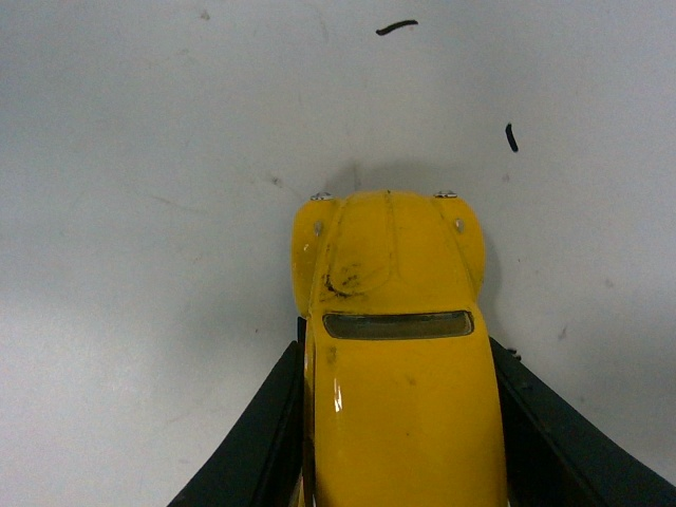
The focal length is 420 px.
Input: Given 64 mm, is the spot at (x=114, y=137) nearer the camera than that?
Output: No
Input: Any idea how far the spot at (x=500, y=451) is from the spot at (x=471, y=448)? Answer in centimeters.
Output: 0.6
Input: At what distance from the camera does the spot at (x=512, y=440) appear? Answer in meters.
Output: 0.074
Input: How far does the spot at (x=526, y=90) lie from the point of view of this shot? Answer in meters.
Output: 0.133
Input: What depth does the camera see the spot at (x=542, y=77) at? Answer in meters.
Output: 0.134
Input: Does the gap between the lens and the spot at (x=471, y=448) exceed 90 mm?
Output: No
